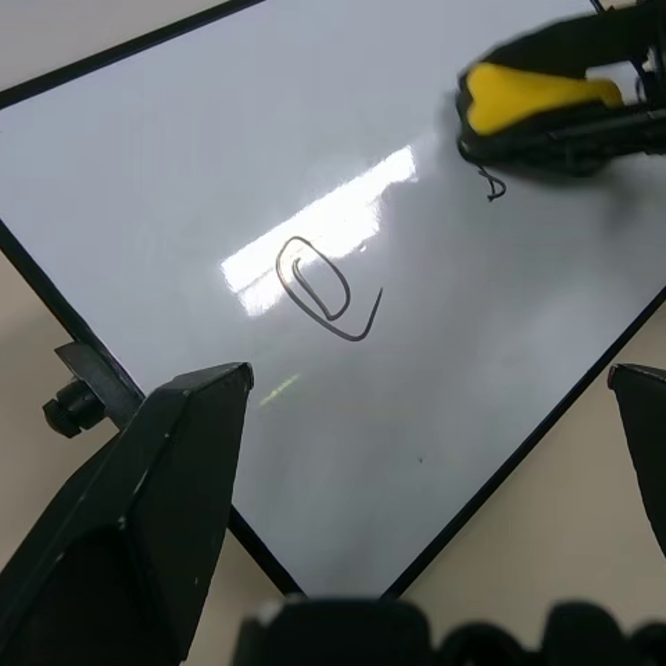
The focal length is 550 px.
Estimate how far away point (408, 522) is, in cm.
18.0
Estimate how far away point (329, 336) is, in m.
0.177
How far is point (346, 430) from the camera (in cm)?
17.5
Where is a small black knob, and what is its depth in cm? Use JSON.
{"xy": [75, 410], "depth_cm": 13.6}
